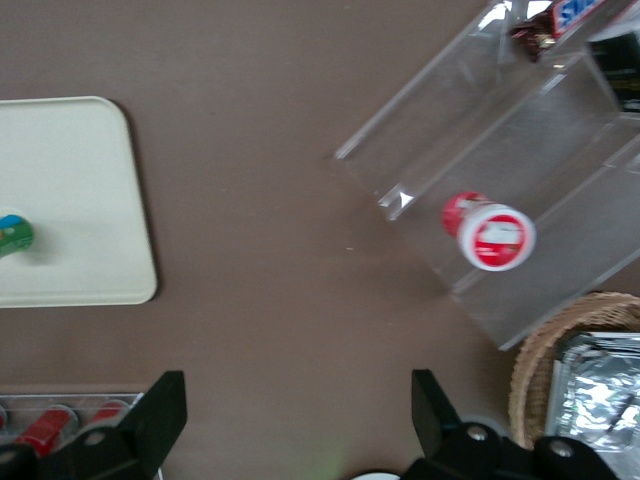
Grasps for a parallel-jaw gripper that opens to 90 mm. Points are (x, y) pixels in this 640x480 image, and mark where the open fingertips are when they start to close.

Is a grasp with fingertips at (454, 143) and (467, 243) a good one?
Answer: No

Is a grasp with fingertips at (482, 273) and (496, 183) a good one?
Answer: Yes

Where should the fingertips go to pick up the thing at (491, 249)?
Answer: [[458, 263], [516, 196]]

